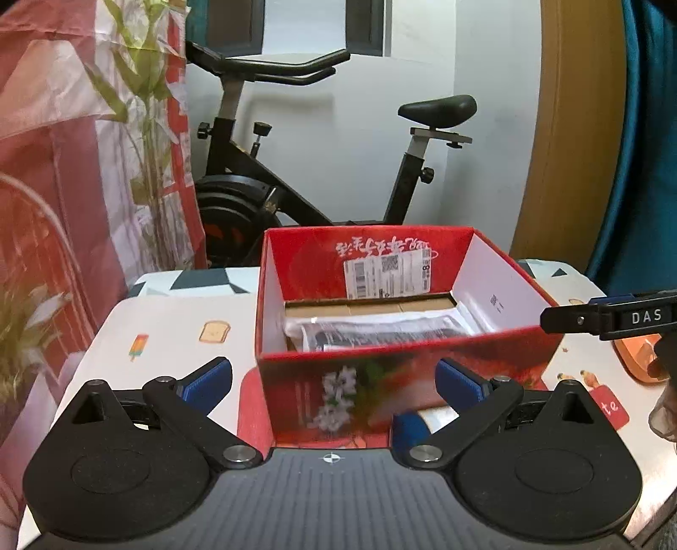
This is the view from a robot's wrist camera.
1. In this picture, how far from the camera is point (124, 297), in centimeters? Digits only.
48.0
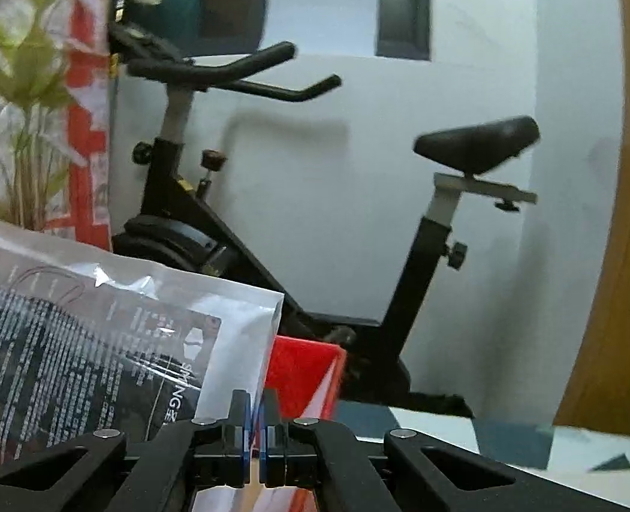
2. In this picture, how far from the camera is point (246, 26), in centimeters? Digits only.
123.7
